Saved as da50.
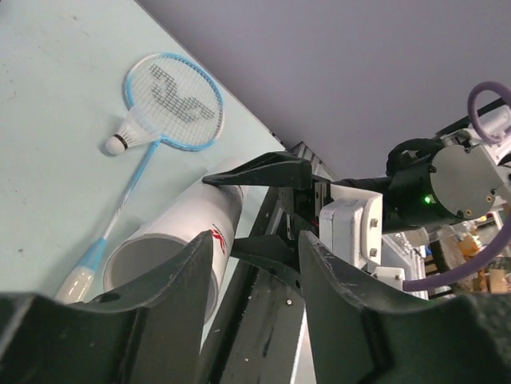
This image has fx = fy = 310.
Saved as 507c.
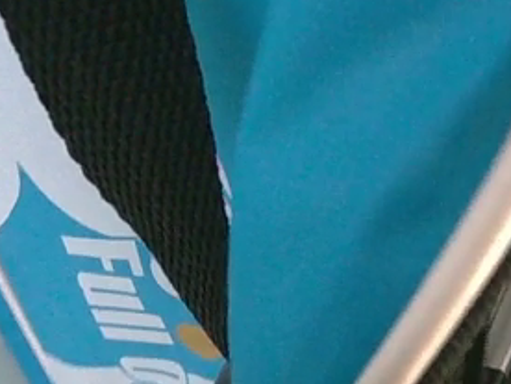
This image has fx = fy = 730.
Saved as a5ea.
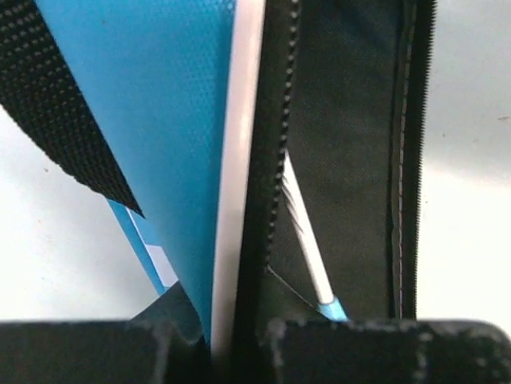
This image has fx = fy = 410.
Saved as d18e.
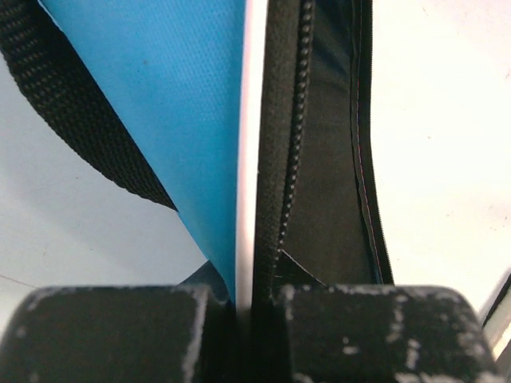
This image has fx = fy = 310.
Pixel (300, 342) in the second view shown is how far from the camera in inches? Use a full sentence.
Pixel (300, 342) in the second view shown lies at roughly 3 inches from the camera.
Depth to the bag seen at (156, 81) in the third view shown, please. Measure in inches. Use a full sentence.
Seen from the camera, the bag seen at (156, 81) in the third view shown lies at a depth of 3 inches.
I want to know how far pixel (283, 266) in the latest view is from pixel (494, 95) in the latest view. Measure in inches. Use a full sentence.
Pixel (283, 266) in the latest view and pixel (494, 95) in the latest view are 14 inches apart.
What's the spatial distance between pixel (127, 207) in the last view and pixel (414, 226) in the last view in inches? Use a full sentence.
The distance from pixel (127, 207) in the last view to pixel (414, 226) in the last view is 10 inches.
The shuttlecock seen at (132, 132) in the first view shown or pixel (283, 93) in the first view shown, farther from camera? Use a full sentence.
From the camera's viewpoint, the farther of the shuttlecock seen at (132, 132) in the first view shown and pixel (283, 93) in the first view shown is pixel (283, 93) in the first view shown.
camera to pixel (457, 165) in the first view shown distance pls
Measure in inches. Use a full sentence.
Pixel (457, 165) in the first view shown sits 9 inches from the camera.
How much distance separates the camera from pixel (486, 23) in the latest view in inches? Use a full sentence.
The camera sees pixel (486, 23) in the latest view at a depth of 12 inches.
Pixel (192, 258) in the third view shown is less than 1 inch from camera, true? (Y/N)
N.
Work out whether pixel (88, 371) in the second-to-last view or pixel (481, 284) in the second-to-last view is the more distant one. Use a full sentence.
Of pixel (88, 371) in the second-to-last view and pixel (481, 284) in the second-to-last view, the more distant from the viewpoint is pixel (481, 284) in the second-to-last view.
